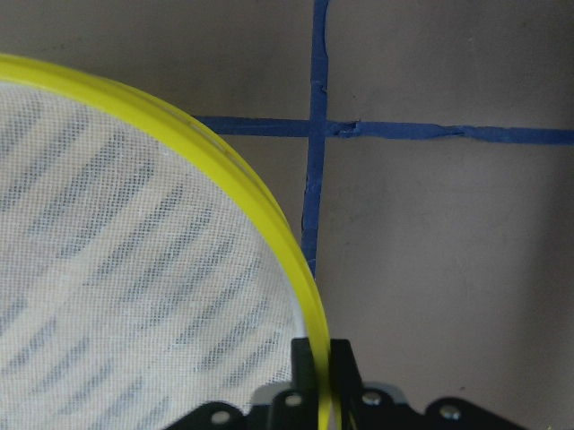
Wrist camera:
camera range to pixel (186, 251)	16 cm
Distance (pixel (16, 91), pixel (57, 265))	6 cm
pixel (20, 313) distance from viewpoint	16 cm
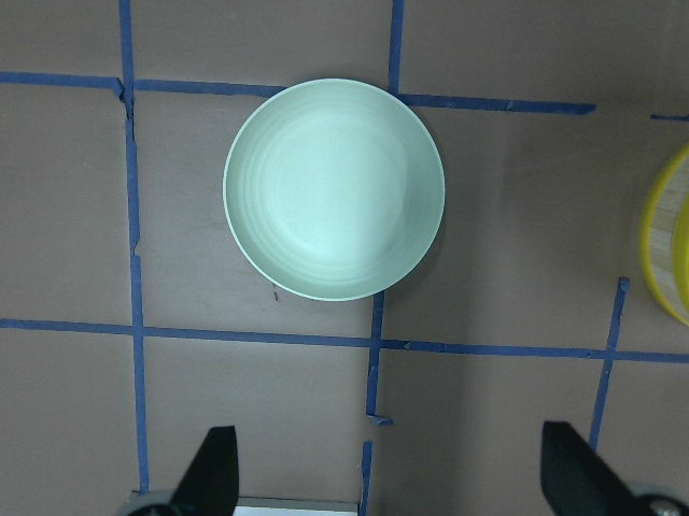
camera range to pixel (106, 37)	44 cm
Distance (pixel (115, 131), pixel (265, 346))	25 cm
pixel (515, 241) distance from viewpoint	49 cm
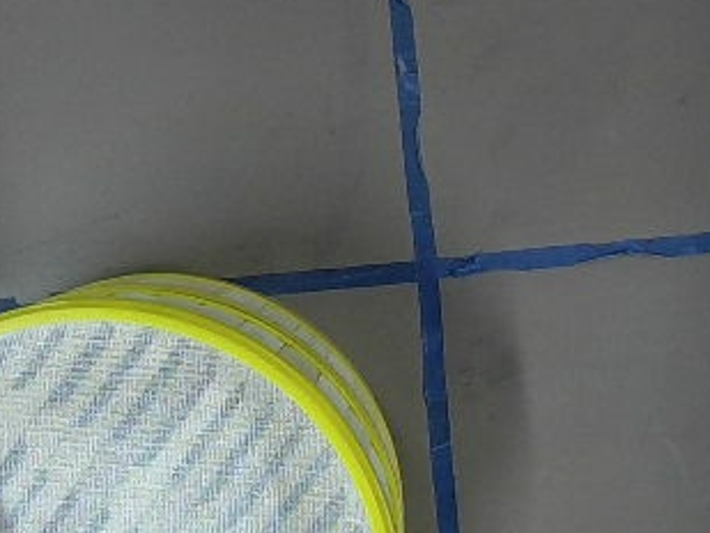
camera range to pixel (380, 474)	40 cm
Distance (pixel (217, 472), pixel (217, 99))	17 cm
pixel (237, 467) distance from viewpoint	41 cm
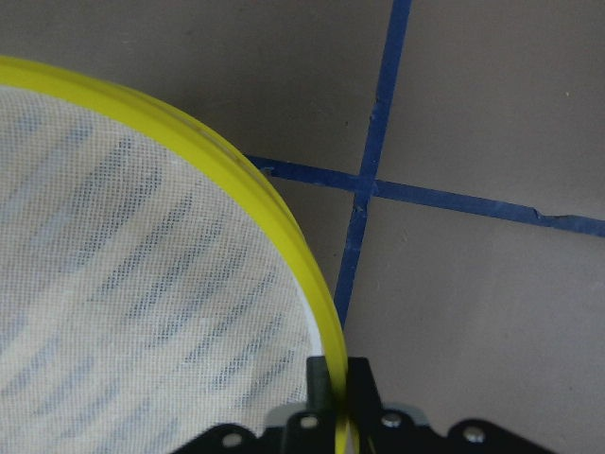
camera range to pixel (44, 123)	14 cm
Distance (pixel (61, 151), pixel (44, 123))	1 cm
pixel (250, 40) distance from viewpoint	24 cm
